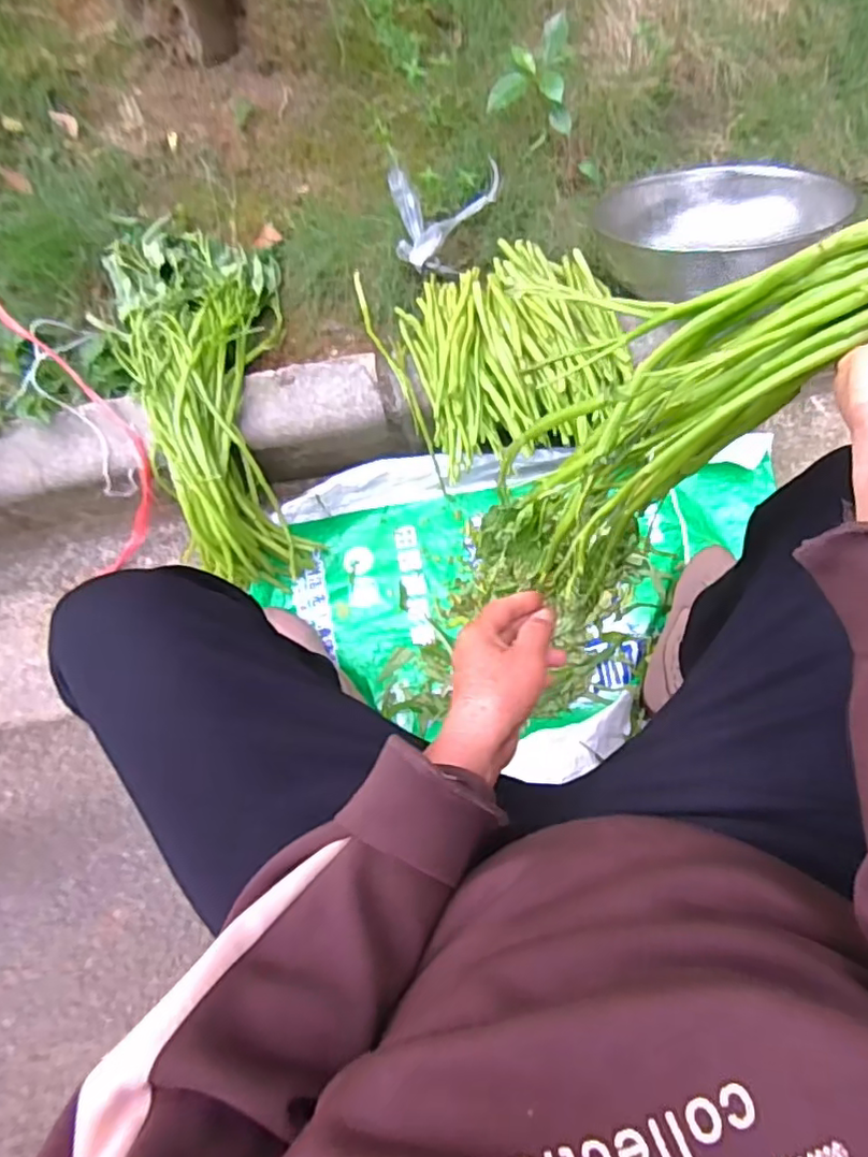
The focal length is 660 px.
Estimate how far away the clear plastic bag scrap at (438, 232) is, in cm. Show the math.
Edge pixels: (494, 161), (402, 261)
Real span ≈ 18.7 cm
Span in the image = sqrt((494 - 402)^2 + (261 - 161)^2) = 136 px
Distance from the camera = focal length * real span / span in the image = 660 * 18.7 / 136 = 90.8 cm
